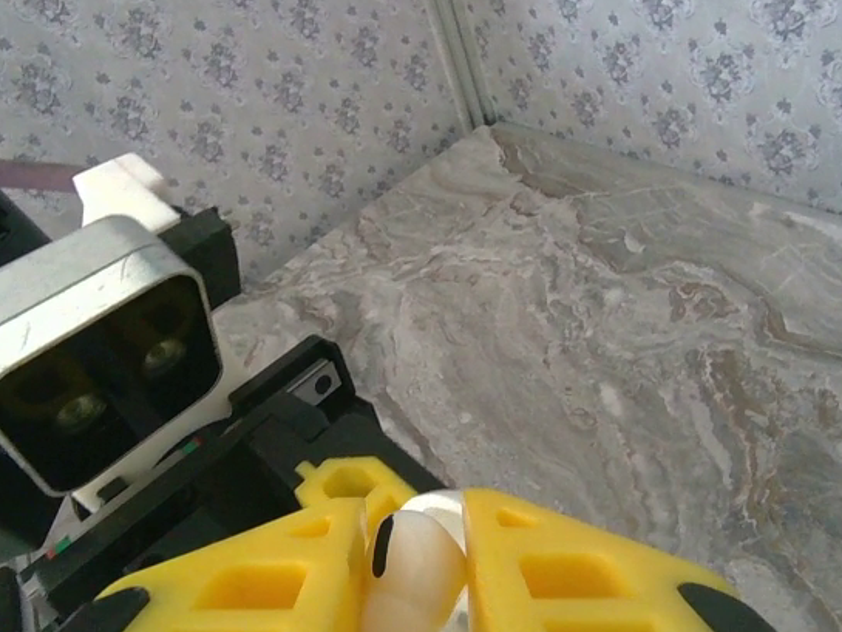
Query: How far does the proud earbud sit from the gripper fingertips? Write numbers in words.
Result: nine millimetres
